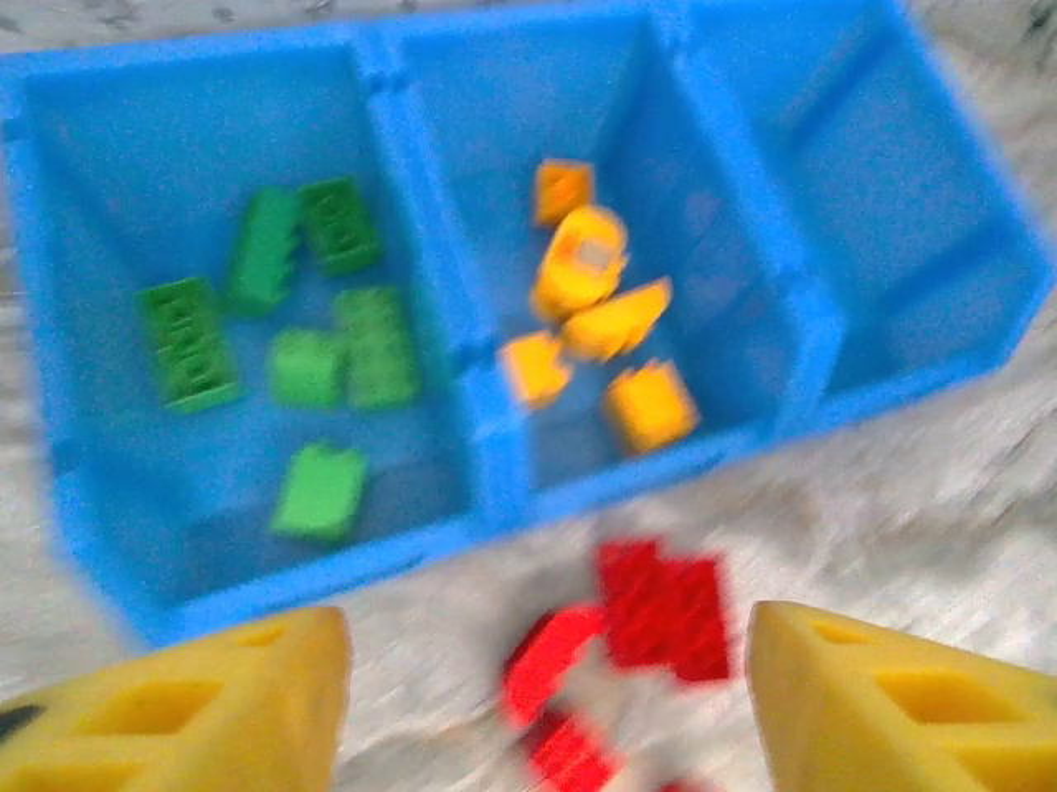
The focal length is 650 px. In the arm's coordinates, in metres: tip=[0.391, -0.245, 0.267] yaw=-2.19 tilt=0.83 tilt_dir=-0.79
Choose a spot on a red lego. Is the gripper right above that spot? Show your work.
Red lego: at (552, 647)
Spot straight below the gripper: (452, 642)
Error right in the picture: about 0.045 m
Error up in the picture: about -0.002 m
Picture right, in the arm's axes = (cos(yaw), sin(yaw)) = (cos(-2.19), sin(-2.19)) = (-0.580, -0.814)
Picture up, in the arm's axes = (-sin(yaw), cos(yaw)) = (0.814, -0.580)
Move = error right * picture right + error up * picture up = 0.045 * (-0.580, -0.814) + (-0.002) * (0.814, -0.580) = (-0.028, -0.035) m
Goal = tip + move = (0.391, -0.245) + (-0.028, -0.035) = (0.363, -0.280) m
Distance to move = sqrt((-0.028)^2 + (-0.035)^2) = 0.045 m
Lined up (within 0.02 m)? 0.045 >= 0.02, so no
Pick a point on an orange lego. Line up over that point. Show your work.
Orange lego: at (651, 408)
Spot straight below the gripper: (452, 642)
Error right in the picture: about 0.097 m
Error up in the picture: about 0.117 m
Picture right, in the arm's axes = (cos(yaw), sin(yaw)) = (cos(-2.19), sin(-2.19)) = (-0.580, -0.814)
Picture up, in the arm's axes = (-sin(yaw), cos(yaw)) = (0.814, -0.580)
Move = error right * picture right + error up * picture up = 0.097 * (-0.580, -0.814) + 0.117 * (0.814, -0.580) = (0.039, -0.147) m
Goal = tip + move = (0.391, -0.245) + (0.039, -0.147) = (0.430, -0.392) m
Distance to move = sqrt(0.039^2 + (-0.147)^2) = 0.152 m
Lined up to begin with (within 0.02 m)? 0.152 >= 0.02, so no
